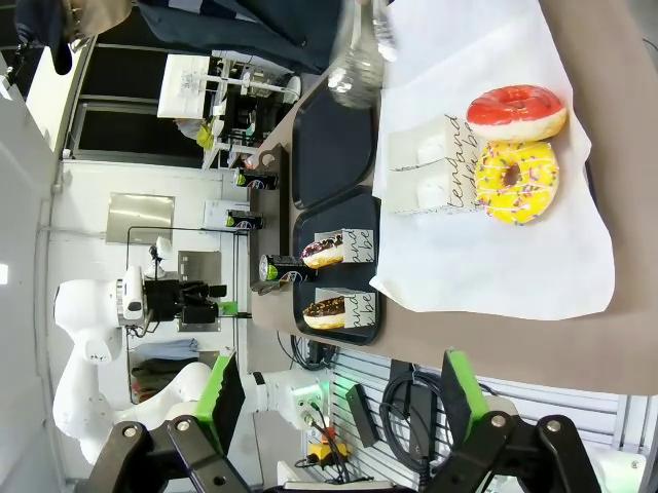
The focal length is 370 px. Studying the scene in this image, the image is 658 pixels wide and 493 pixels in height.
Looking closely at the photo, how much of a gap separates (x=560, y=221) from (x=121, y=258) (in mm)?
4847

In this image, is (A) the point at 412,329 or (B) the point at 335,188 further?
(B) the point at 335,188

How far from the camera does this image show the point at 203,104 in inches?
104.25

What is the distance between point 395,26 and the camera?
496 mm

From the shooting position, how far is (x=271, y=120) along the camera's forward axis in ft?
9.55

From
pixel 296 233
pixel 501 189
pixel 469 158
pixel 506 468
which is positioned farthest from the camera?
pixel 296 233

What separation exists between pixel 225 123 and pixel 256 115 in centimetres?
33.9

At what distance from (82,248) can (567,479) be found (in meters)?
5.07

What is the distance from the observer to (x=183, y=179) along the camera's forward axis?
455.2 cm

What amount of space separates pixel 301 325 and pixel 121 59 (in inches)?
207.14

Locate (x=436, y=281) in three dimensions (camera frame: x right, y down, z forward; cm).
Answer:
(12.7, 3.3, 43.1)

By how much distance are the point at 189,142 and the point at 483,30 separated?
488.2cm

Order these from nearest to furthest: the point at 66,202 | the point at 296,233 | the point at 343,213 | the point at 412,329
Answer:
the point at 412,329 → the point at 343,213 → the point at 296,233 → the point at 66,202

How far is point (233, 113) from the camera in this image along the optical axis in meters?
2.71

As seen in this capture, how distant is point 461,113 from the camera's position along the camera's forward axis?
15.85 inches

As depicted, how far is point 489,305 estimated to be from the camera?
0.36 metres

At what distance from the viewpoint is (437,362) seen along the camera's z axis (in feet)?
1.49

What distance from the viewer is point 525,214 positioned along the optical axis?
1.013ft

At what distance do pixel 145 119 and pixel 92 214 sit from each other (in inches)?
57.01

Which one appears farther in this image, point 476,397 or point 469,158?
point 469,158

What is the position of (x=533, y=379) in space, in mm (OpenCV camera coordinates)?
(209, 129, 327)

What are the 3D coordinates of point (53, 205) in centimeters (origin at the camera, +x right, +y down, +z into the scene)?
(-357.0, -62.1, 385.3)
